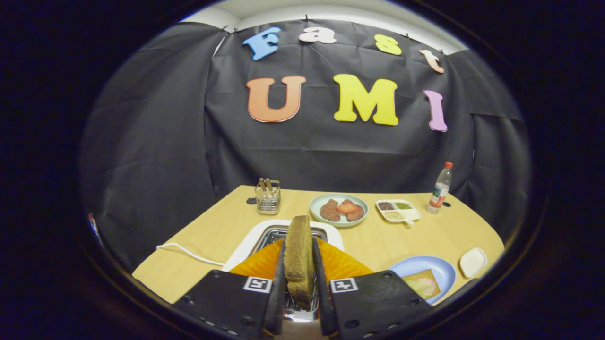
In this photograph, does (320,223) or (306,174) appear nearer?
(320,223)

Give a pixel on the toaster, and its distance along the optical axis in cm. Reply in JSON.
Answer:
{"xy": [255, 236], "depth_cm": 16.8}

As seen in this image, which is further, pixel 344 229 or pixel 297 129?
pixel 297 129

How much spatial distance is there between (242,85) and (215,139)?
1.320 ft

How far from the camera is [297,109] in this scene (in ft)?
2.350

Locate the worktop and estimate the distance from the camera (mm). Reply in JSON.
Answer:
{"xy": [213, 226], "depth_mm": 389}

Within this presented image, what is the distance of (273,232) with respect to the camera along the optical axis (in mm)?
189

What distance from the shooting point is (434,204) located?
42.9 centimetres

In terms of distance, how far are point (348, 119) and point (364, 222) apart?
1.839ft

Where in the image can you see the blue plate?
(442,269)

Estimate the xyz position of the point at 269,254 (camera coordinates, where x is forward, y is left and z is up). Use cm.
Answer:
(10.2, 3.0, -7.4)

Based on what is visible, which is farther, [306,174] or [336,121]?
[306,174]

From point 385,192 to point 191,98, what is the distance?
1.271m

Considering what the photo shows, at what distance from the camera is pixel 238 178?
846 millimetres

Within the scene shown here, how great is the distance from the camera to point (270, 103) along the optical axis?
71.3 centimetres

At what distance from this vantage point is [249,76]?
66.5 centimetres

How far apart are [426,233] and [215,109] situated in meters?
1.177

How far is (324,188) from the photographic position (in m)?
0.811

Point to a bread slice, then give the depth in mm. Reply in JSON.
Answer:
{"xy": [298, 258], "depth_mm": 83}

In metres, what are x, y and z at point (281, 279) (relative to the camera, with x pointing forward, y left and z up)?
(0.068, 0.015, -0.074)

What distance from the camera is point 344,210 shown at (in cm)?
50.1
